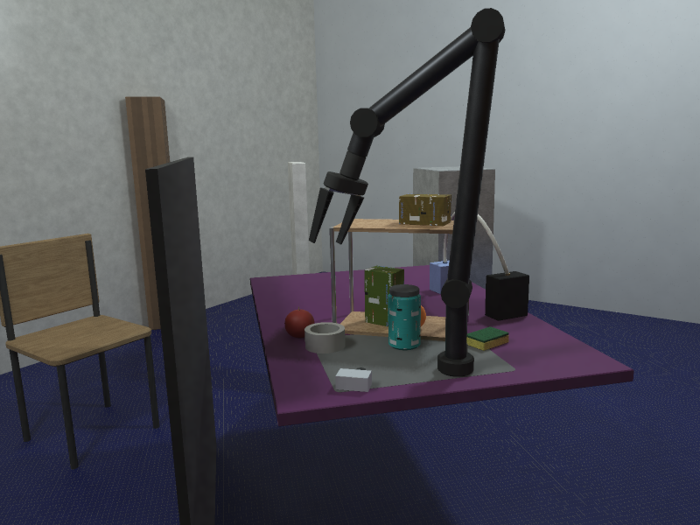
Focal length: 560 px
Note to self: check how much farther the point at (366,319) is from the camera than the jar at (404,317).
The point at (366,319) sits deeper in the scene than the jar at (404,317), by 0.21 metres.

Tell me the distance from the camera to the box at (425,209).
In this image, the depth of the box at (425,209) is roughly 1.47 metres.

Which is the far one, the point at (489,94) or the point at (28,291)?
Between the point at (489,94) and the point at (28,291), the one lying at greater depth is the point at (28,291).

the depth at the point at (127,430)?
The estimated depth of the point at (127,430) from the camera is 2.48 metres.

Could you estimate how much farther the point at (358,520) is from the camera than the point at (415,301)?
The additional distance from the camera to the point at (358,520), beyond the point at (415,301), is 0.48 metres.

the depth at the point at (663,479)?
The camera sees the point at (663,479) at a depth of 2.04 metres.

